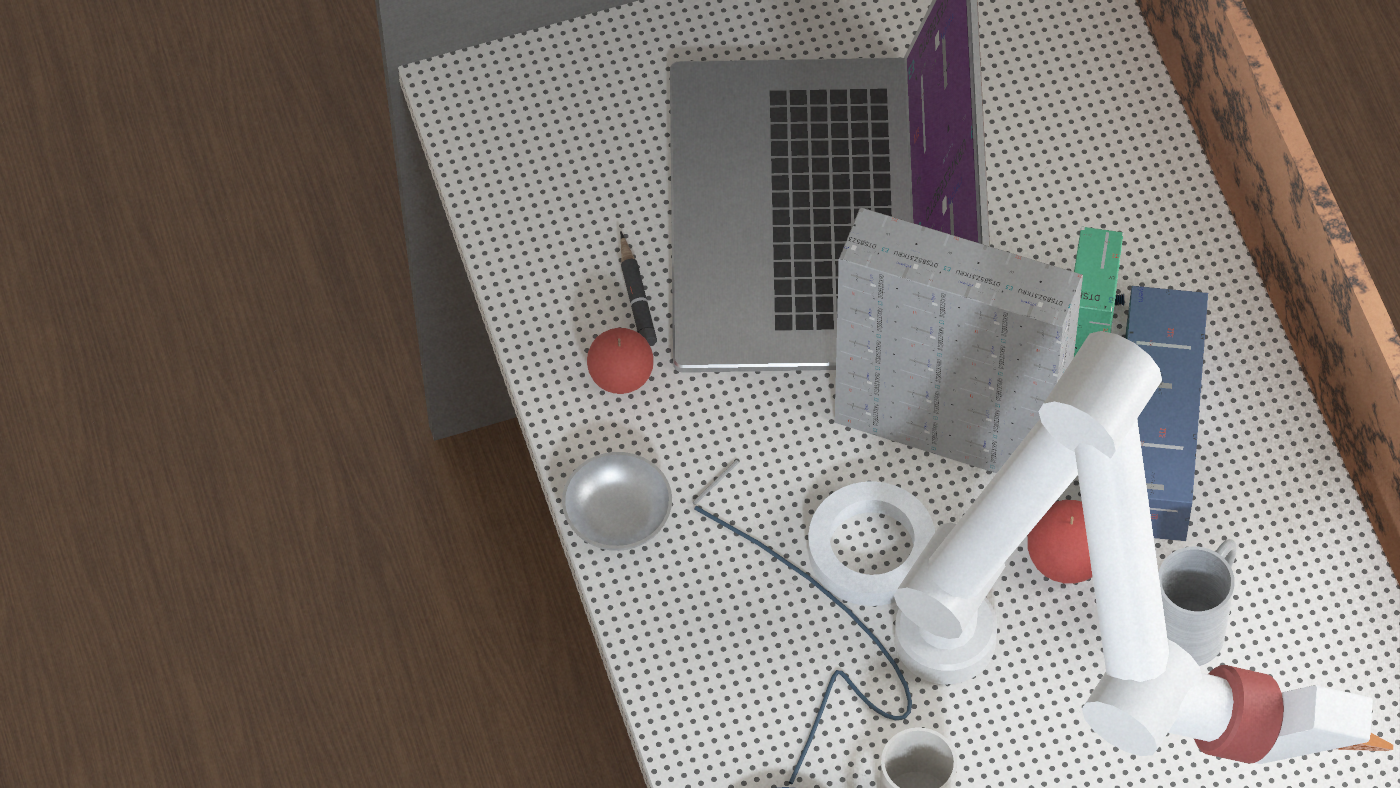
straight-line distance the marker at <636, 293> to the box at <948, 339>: 0.38 m
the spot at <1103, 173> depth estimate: 4.42 m
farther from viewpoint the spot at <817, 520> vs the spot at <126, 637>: the spot at <126, 637>
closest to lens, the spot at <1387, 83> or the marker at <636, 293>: the marker at <636, 293>
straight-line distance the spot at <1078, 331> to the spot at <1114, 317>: 0.17 m
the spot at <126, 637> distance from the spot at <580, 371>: 0.89 m
